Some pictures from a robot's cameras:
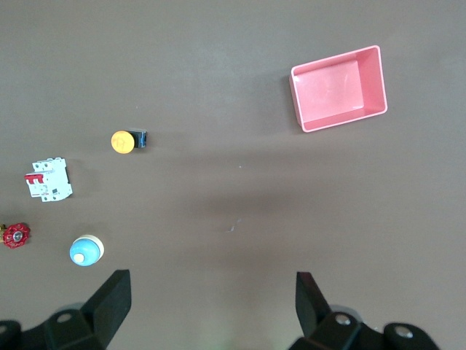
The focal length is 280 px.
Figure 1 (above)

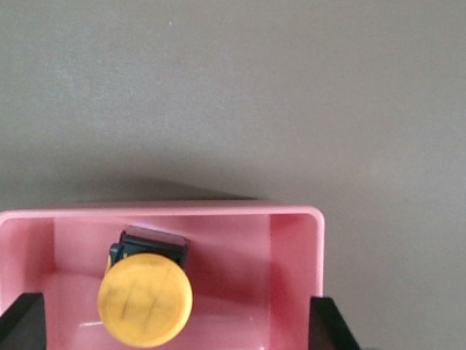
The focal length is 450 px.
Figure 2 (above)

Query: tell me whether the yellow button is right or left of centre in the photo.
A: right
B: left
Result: B: left
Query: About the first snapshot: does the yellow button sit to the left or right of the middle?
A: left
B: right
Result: A: left
